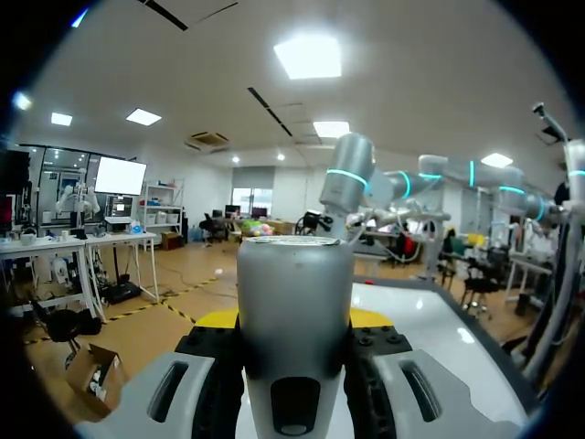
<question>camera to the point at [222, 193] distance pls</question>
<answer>6116 mm</answer>
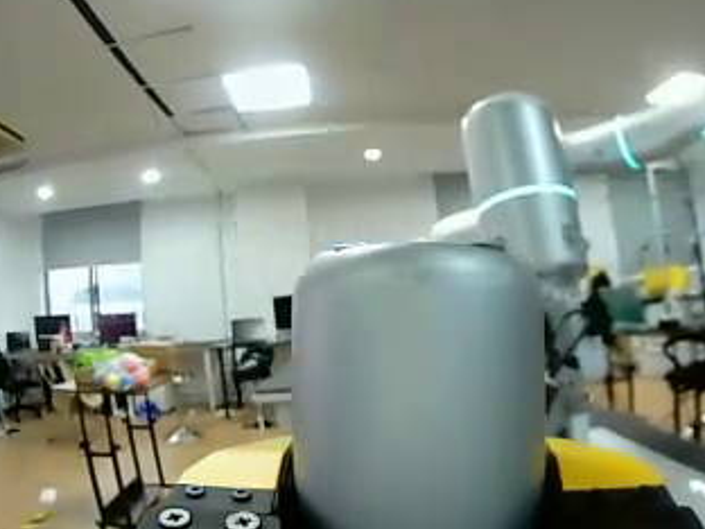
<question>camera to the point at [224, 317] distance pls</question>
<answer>5307 mm</answer>
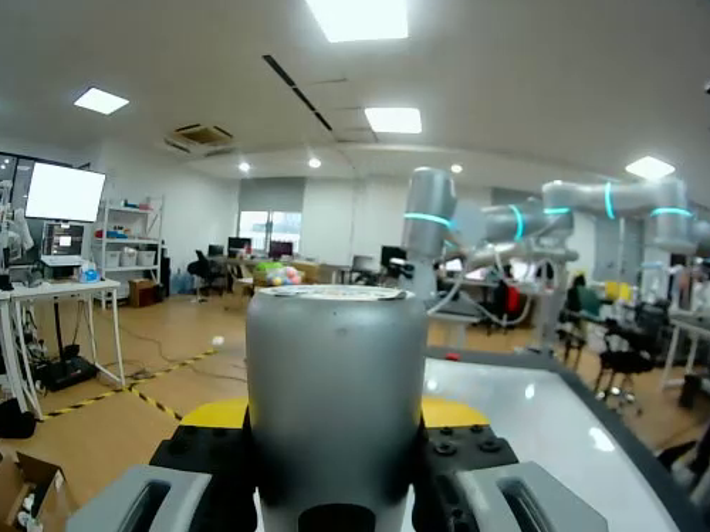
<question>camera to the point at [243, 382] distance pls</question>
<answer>2066 mm</answer>
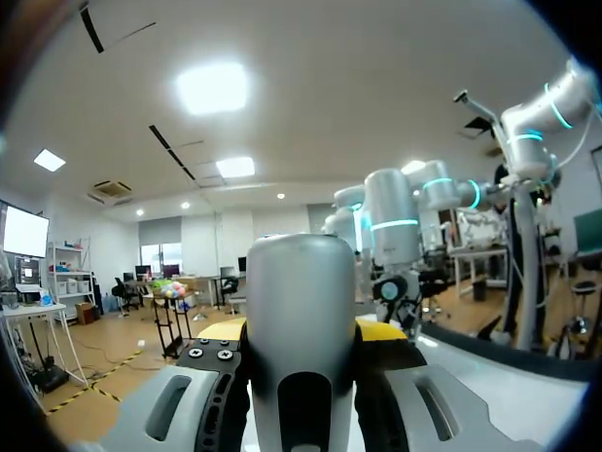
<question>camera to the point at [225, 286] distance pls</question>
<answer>4277 mm</answer>
